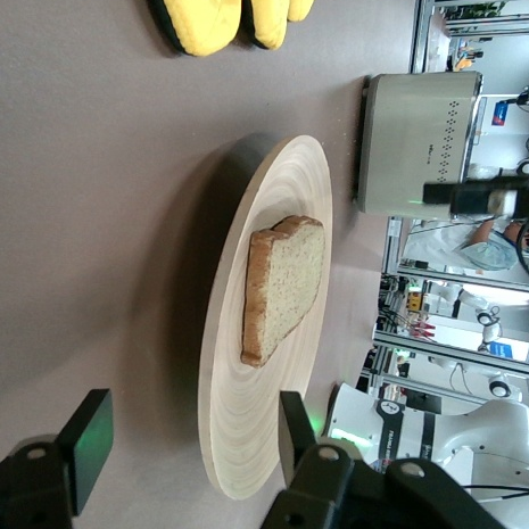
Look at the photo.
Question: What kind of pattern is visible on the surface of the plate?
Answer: It has curved, ring-like wood grain lines.

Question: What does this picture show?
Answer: A robot's gripper camera looks at a table holding various items, with lab equipment and robot arms in the background.

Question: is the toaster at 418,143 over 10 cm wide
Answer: yep

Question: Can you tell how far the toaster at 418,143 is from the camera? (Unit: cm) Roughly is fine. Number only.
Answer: 73

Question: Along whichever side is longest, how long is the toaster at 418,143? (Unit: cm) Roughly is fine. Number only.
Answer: 24

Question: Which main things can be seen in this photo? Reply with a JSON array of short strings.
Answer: ["slice of bread", "pale wooden plate", "toaster", "yellow and black object", "black gripper fingers", "white robot arms", "table"]

